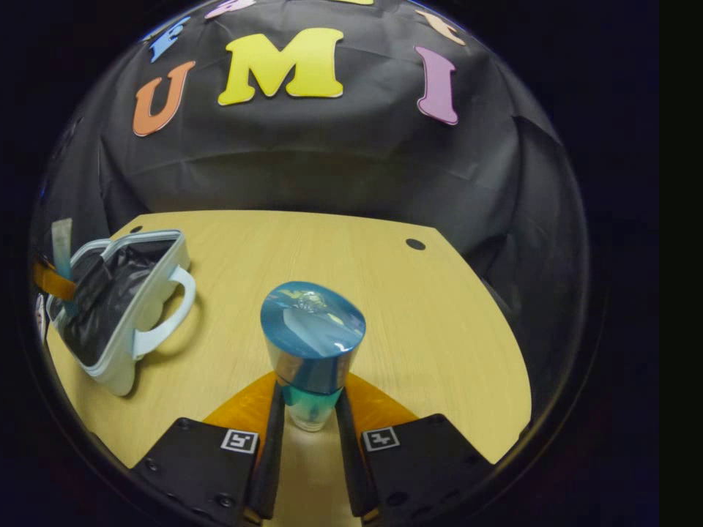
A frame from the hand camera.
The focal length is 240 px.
Along the viewing direction, how far away is pixel (119,225)? (Unit: mm)
Answer:
Somewhere near 628mm.
I'm trying to tell which is farther from the camera, pixel (141,376) or pixel (183,200).
Answer:
The farther one is pixel (183,200).
What's the straight distance from pixel (141,376) over to pixel (183,200)? (Unit: mm)
Answer:
Around 685mm, point to point.
